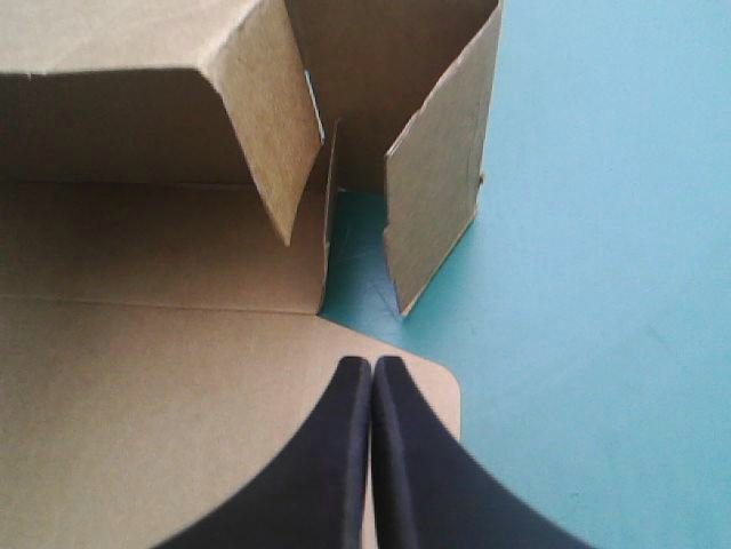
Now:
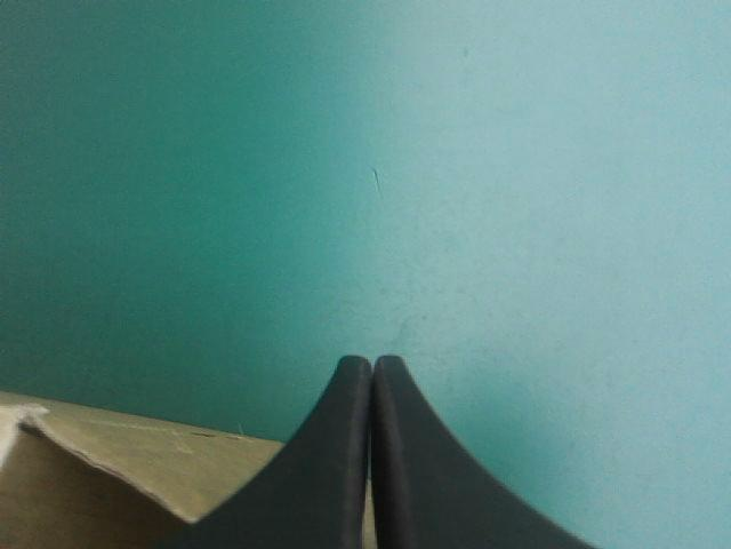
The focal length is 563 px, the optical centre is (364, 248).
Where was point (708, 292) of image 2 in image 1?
[598, 77]
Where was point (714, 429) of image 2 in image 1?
[607, 144]
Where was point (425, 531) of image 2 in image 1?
on the gripper
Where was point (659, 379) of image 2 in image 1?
[573, 122]
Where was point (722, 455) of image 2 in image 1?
[614, 156]
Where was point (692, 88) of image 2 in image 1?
out of view
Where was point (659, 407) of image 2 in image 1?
[574, 136]
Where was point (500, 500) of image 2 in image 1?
on the gripper
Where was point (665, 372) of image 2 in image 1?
[576, 118]
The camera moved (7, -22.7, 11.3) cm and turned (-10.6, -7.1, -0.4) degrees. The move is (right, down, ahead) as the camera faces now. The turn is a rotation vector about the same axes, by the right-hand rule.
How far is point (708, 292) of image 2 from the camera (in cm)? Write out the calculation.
Same point in image 1: (598, 77)
Lens distortion: small
Without the rotation = (598, 77) rotated by (10.6, 7.1, 0.4) degrees = (711, -59)
Shift in y = -59 − 292 = -351 px
Pixels from centre = -59 − 248 = -307 px
Depth = (focal length × move down − pixels from centre × move ahead) / shift = (563 × (-22.7) − (-307) × 11.3) / (-351) = (-12780.1 − (-3469.1)) / (-351) = -9311 / (-351) = 26.5 cm
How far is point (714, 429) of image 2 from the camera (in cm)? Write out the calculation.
Same point in image 1: (607, 144)
Lens distortion: small
Without the rotation = (607, 144) rotated by (10.6, 7.1, 0.4) degrees = (713, 22)
Shift in y = 22 − 429 = -407 px
Pixels from centre = 22 − 248 = -226 px
Depth = (focal length × move down − pixels from centre × move ahead) / shift = (563 × (-22.7) − (-226) × 11.3) / (-407) = (-12780.1 − (-2553.8)) / (-407) = -10226.3 / (-407) = 25.1 cm
